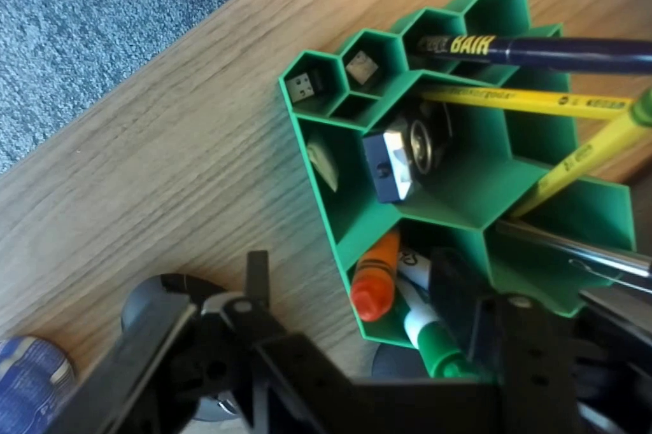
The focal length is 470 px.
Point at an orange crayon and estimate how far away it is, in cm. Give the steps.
Location: (375, 271)
Edge pixels: (355, 271), (395, 275)
Size in the image = √((395 − 355)² + (275 − 271)²) = 40 px
Actual size ≈ 1.3 cm
Distance = focal length × actual size ÷ size in the image = 470 × 1.3 ÷ 40 = 15.3 cm
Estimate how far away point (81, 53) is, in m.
0.925
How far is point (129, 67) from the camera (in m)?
0.929
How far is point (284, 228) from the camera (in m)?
0.257
